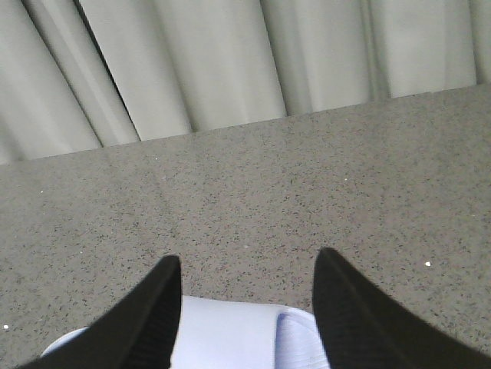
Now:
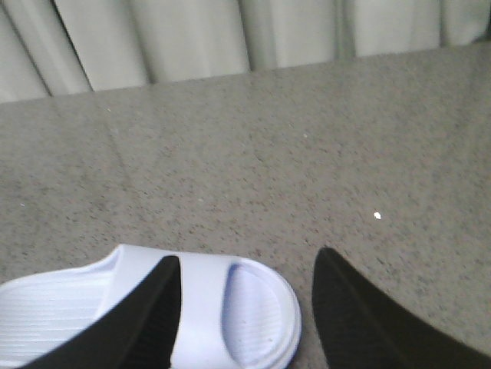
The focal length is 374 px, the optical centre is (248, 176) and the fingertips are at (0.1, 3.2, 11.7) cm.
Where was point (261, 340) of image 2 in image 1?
out of view
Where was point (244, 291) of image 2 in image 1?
[294, 342]
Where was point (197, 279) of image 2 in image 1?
[246, 328]
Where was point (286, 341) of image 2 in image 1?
out of view
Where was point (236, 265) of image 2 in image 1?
[284, 314]
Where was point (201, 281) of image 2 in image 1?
[250, 330]
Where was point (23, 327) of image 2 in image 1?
out of view
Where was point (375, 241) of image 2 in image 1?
[428, 291]
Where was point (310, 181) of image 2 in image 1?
[354, 226]
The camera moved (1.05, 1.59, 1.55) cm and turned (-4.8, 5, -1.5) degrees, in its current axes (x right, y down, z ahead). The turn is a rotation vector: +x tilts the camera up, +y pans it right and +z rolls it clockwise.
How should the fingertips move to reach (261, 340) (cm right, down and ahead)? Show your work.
Same point in image 1: out of view, so can't triangulate
Depth ≈ 23.9 cm
Right of the camera = (x - centre x) · depth / focal length = (261 - 248) · 23.9 / 374 = 0.8 cm
Down from the camera = (y - centre y) · depth / focal length = (340 - 176) · 23.9 / 374 = 10.5 cm
Offset = (right, down, depth) - fingertips = (0.8, 10.5, 23.9) - (0.1, 3.2, 11.7) = (0.7, 7.3, 12.2) cm
Between the fingers? no
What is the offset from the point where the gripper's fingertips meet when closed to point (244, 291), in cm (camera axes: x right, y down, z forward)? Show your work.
Same point in image 1: (294, 342)
Lens distortion: small, but there's too little parallax to triangulate reliably
Depth ≈ 27.0 cm
Right of the camera = (x - centre x) · depth / focal length = (244 - 248) · 27.0 / 374 = -0.3 cm
Down from the camera = (y - centre y) · depth / focal length = (291 - 176) · 27.0 / 374 = 8.3 cm
Offset = (right, down, depth) - fingertips = (-0.3, 8.3, 27.0) - (0.1, 3.2, 11.7) = (-0.4, 5.1, 15.3) cm
Between the fingers? no
